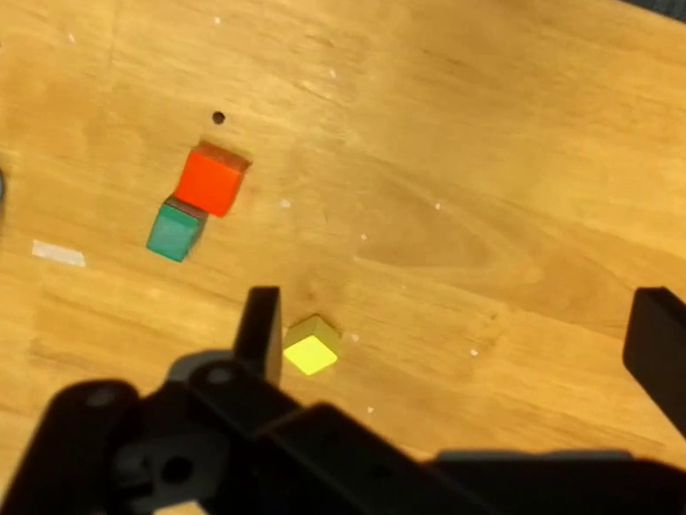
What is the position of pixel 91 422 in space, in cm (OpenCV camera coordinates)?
(-3.9, 2.5, 9.9)

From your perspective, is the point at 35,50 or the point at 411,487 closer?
the point at 411,487

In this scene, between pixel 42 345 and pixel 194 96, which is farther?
pixel 42 345

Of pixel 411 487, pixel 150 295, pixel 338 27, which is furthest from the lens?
pixel 150 295

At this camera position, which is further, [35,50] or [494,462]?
[35,50]

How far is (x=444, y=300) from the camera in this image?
492mm

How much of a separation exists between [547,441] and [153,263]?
351 millimetres

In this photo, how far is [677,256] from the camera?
0.466 meters

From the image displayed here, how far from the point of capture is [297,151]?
0.460m

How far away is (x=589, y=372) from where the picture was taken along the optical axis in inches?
19.90

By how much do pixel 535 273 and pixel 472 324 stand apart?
0.062 meters

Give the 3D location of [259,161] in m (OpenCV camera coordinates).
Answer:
(-0.060, -0.069, 0.465)

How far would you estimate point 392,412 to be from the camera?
53.4 centimetres

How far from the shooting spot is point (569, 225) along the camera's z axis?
46.4cm

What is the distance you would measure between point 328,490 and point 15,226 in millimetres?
490

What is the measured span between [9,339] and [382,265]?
31.8cm

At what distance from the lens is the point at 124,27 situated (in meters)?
0.438

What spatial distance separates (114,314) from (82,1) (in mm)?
234

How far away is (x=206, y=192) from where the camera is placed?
44.5 cm

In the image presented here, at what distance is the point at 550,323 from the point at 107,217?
348 mm

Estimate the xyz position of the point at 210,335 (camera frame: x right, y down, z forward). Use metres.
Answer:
(-0.107, 0.063, 0.518)

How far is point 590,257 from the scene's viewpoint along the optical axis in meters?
0.471

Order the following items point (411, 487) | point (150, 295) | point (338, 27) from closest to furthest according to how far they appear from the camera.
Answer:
point (411, 487) < point (338, 27) < point (150, 295)
